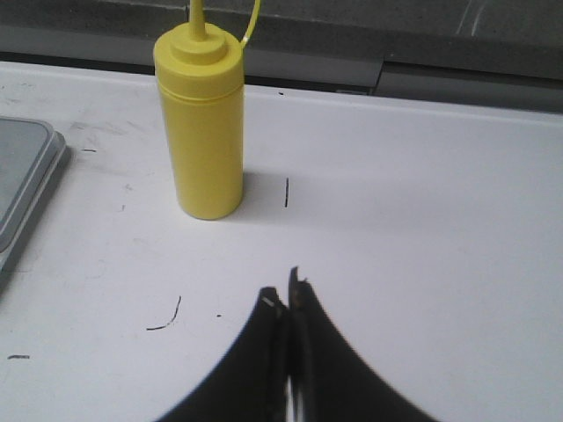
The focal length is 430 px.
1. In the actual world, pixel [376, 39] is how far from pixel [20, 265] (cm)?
Approximately 40.6 cm.
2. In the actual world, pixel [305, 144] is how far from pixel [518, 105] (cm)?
Approximately 28.5 cm.
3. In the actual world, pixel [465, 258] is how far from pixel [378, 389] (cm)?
Approximately 37.0 cm.
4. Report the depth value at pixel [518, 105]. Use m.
The camera is 0.548 m from pixel [518, 105].
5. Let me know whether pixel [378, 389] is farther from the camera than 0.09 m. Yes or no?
No
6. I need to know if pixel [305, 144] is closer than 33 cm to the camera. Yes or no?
No
